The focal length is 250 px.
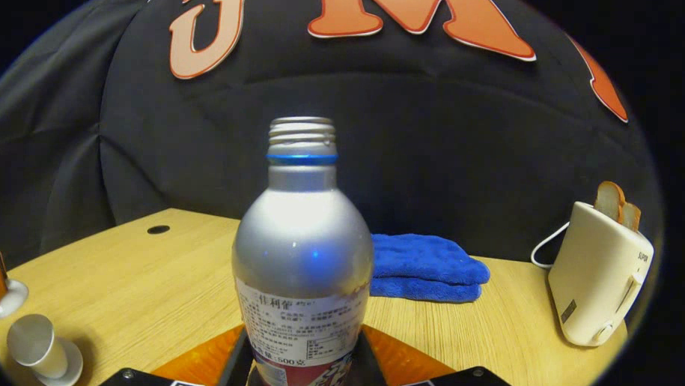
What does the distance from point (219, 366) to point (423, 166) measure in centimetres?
34.9

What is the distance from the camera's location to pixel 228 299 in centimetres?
21.5

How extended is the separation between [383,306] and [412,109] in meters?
0.296

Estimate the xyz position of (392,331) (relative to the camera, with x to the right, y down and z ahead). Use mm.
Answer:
(58, 155, 203)

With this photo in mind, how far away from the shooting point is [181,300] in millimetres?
200

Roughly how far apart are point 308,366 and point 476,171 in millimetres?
351

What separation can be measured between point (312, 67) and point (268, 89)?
0.312 ft

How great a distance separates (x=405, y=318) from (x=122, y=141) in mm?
713

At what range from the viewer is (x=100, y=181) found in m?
0.431

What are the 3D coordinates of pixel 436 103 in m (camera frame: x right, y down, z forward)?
(0.139, -0.149, 0.306)

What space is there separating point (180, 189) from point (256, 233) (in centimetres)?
51.3

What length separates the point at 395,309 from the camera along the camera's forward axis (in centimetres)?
24.0

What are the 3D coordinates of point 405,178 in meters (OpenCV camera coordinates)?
(0.095, -0.026, 0.355)

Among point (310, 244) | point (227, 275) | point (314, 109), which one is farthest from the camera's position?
point (314, 109)

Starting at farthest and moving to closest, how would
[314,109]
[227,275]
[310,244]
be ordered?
[314,109], [227,275], [310,244]

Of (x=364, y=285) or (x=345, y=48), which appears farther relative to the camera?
(x=345, y=48)

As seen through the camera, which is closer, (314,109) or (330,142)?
(330,142)

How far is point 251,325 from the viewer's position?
3.24 inches

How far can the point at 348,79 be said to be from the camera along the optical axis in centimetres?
32.4

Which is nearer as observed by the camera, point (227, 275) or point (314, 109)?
point (227, 275)

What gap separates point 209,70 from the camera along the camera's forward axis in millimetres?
362

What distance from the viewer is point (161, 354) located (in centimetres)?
11.5

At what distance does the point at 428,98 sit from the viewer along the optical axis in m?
0.307
